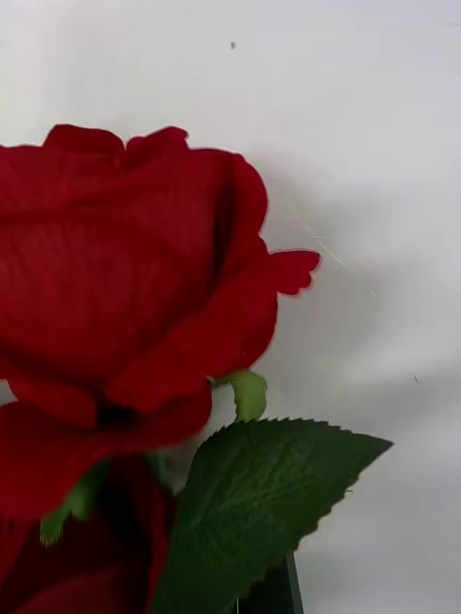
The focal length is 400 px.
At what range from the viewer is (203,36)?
0.107 m

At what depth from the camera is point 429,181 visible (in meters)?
0.105

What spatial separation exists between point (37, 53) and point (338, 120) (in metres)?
0.091

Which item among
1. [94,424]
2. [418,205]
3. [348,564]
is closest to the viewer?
[94,424]

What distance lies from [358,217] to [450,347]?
0.046 m

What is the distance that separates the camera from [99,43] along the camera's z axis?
11.3cm

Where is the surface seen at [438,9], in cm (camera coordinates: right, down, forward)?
(5.0, -7.2, 9.6)

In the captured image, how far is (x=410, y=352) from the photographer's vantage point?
0.381 feet

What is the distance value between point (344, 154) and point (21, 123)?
10.0 cm

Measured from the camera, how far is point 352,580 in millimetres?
139

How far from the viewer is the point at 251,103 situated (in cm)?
10.9

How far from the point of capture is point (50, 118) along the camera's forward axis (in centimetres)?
12.2

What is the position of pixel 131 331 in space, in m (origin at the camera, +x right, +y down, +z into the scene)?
(-0.018, 0.004, 0.071)

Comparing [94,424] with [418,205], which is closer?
[94,424]

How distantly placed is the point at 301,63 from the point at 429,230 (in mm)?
56

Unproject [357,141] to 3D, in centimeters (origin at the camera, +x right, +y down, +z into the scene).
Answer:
(3.4, -4.4, 10.6)

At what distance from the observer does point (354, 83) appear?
103 millimetres

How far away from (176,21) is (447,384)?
0.129m

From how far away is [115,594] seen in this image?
94mm

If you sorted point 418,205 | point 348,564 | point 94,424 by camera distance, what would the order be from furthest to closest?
point 348,564 → point 418,205 → point 94,424

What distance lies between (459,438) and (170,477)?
0.314 feet

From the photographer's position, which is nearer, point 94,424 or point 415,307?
point 94,424

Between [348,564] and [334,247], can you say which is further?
[348,564]
